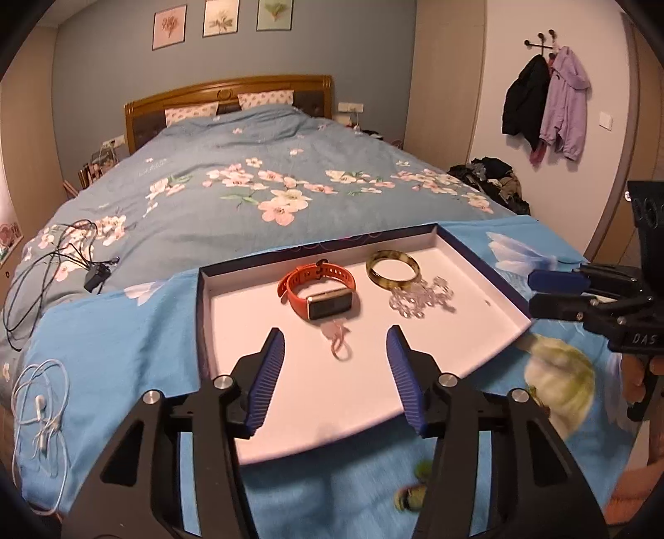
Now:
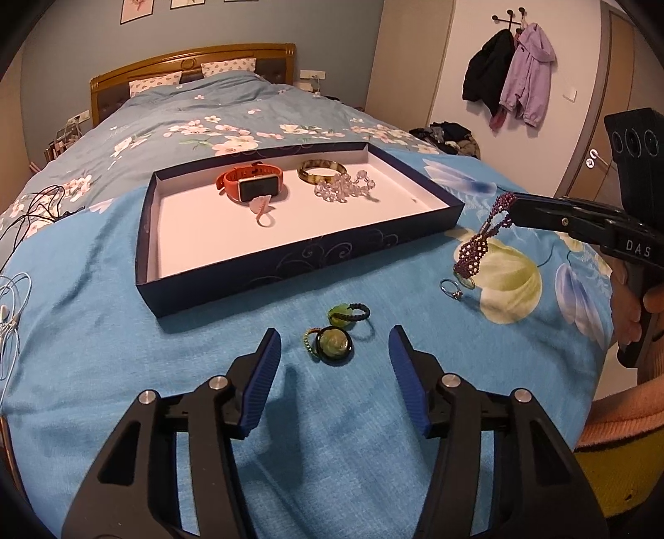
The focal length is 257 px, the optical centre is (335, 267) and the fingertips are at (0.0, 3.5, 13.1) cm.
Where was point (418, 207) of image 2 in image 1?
[493, 314]
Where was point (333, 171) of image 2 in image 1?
[404, 267]
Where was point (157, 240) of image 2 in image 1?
[217, 367]
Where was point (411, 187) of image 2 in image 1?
[485, 285]
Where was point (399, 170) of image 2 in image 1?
[472, 263]
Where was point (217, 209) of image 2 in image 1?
[281, 326]
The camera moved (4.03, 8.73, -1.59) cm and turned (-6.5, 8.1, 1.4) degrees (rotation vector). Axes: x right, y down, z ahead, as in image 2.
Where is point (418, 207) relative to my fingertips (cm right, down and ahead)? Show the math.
Match in image 1: (493, 314)
Lens distortion: too large to triangulate
Depth by eye ≈ 28.1 cm
Right of the camera ≈ 9.6 cm
Down from the camera ≈ -7.0 cm
Offset = (right, down, depth) - fingertips = (9.6, -7.0, 28.1) - (0.0, 3.5, 13.1) = (9.6, -10.5, 15.0) cm
Between the fingers? no
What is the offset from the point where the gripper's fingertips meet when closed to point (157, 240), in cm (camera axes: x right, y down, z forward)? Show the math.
Match in image 1: (217, 367)
Lens distortion: too large to triangulate
Depth by eye ≈ 18.7 cm
Right of the camera ≈ -15.7 cm
Down from the camera ≈ -2.4 cm
Offset = (right, down, depth) - fingertips = (-15.7, -2.4, 18.7) - (0.0, 3.5, 13.1) = (-15.7, -5.9, 5.6) cm
Between the fingers? no
